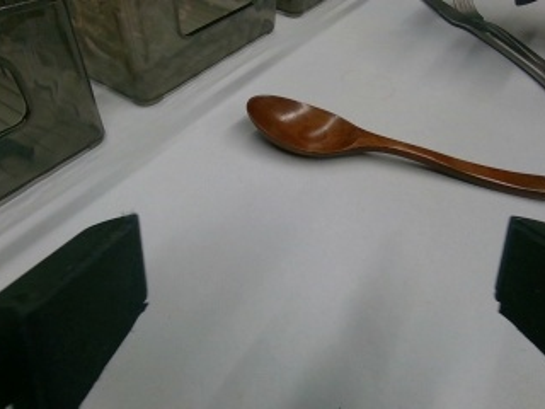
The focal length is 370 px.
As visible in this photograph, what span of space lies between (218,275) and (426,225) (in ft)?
0.355

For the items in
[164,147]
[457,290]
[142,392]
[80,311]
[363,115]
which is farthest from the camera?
[363,115]

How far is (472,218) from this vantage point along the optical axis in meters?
0.194

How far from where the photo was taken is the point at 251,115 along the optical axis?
0.696 ft

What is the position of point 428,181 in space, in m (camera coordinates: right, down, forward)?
(0.090, -0.013, 0.210)

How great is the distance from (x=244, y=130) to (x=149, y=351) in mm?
137

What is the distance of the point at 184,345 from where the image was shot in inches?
5.63

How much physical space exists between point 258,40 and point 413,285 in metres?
0.232

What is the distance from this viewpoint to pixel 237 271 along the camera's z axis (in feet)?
0.541

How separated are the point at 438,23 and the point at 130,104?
0.301 m

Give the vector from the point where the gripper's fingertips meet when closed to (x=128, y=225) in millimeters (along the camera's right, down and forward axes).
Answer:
(-44, -3, -36)

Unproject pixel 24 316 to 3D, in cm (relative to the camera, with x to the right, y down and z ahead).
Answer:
(-3.4, 1.5, 5.1)

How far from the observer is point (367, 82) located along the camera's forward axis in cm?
27.4

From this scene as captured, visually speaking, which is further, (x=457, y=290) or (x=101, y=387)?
(x=457, y=290)

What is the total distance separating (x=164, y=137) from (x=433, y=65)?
223 millimetres

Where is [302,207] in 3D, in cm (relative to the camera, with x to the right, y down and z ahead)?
(1.6, 0.1, 19.1)

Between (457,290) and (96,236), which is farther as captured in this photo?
(457,290)

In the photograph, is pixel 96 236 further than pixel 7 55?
No

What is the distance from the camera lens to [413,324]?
15.4 cm

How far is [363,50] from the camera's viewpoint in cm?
30.5

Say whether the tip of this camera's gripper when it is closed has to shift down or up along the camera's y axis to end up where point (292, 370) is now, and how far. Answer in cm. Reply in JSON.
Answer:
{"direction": "down", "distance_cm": 5.5}

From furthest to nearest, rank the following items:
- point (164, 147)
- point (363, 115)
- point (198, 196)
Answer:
point (363, 115) → point (164, 147) → point (198, 196)

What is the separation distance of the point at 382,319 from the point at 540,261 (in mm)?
91

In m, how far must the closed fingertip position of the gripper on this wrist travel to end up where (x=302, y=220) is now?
0.072

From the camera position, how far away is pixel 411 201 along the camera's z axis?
0.199 metres

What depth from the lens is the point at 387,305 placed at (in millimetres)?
159

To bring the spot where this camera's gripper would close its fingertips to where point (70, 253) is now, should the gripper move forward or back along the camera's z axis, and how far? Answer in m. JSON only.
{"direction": "back", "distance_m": 0.046}
